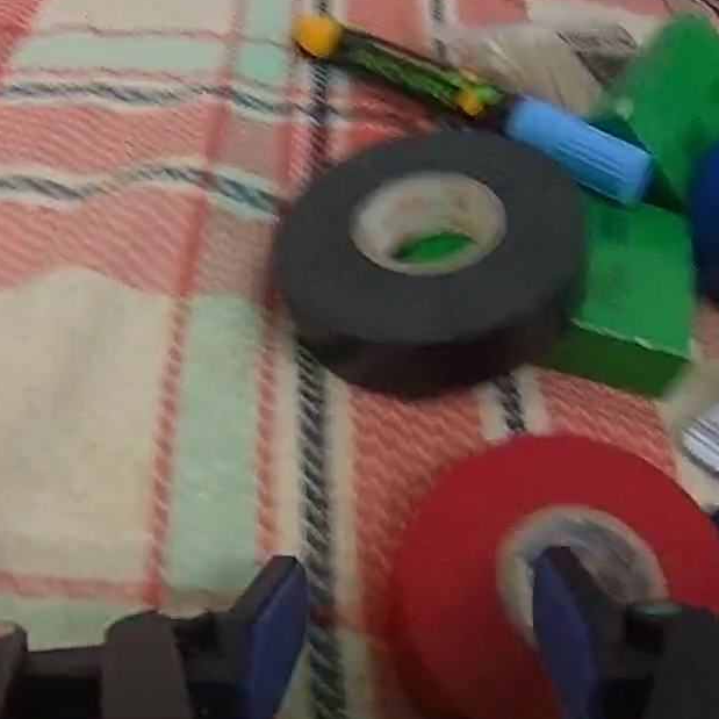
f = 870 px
Input: Approaching the black roll seen at [392, 325] to sweep it apart from the red roll seen at [520, 498]: come at it from the left or right, in camera terms?
Output: right
Input: If the red roll seen at [520, 498] should be pushed toward the black roll seen at [392, 325], do the fingers go on its right or left side in the camera image?
Output: right
